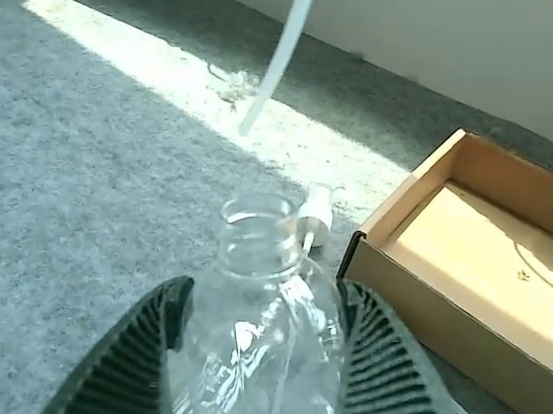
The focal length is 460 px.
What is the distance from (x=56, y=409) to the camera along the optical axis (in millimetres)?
78

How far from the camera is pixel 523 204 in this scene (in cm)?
32.0

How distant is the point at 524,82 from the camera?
40.4 centimetres

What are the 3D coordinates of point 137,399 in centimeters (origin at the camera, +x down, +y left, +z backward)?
(3.6, 2.6, -8.7)

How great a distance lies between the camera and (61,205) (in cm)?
26.9

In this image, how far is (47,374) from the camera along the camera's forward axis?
0.20 m

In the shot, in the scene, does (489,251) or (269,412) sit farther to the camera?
(489,251)

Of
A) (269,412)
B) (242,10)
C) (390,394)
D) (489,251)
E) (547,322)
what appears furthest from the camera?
(242,10)

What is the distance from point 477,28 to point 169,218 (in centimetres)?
32.2

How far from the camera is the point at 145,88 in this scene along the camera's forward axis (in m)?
0.37

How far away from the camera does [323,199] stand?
0.28 m

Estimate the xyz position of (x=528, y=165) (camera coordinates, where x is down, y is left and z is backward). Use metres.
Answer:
(-0.028, -0.170, -0.309)

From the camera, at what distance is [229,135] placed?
34.7 centimetres

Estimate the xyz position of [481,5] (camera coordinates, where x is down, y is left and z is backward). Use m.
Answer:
(-0.175, -0.178, -0.395)

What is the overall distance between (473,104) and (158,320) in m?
0.41

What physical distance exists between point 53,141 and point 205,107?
115 millimetres

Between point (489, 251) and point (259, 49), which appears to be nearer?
point (489, 251)

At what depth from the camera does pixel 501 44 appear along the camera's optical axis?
400 mm

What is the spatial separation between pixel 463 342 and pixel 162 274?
154 millimetres

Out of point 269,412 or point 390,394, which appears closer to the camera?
point 390,394

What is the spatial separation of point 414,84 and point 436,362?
1.017 feet

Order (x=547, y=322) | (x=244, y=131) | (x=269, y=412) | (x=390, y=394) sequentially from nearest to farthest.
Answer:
(x=390, y=394) → (x=269, y=412) → (x=547, y=322) → (x=244, y=131)

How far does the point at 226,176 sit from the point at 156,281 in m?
0.10
